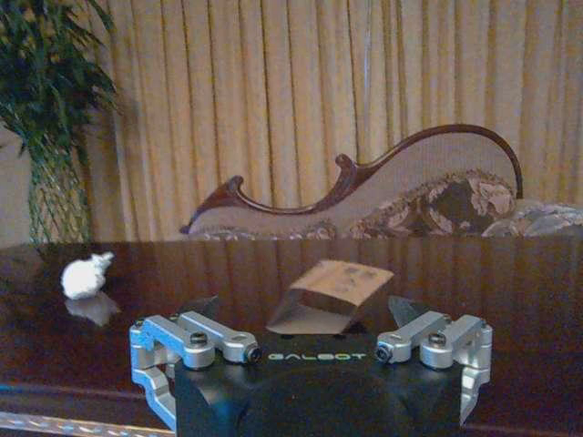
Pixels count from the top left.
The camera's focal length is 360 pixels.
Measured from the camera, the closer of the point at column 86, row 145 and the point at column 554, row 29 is the point at column 554, row 29.
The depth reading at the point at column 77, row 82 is 186 cm.
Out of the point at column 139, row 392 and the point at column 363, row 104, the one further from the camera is the point at column 363, row 104.
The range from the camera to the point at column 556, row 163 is 209 cm.
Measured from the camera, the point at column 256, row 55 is 227 cm away.
